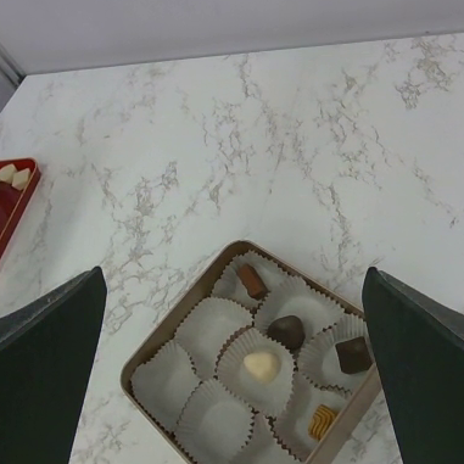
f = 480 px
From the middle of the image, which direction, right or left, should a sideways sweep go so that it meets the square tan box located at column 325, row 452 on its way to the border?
right
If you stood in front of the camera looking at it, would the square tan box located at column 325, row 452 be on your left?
yes
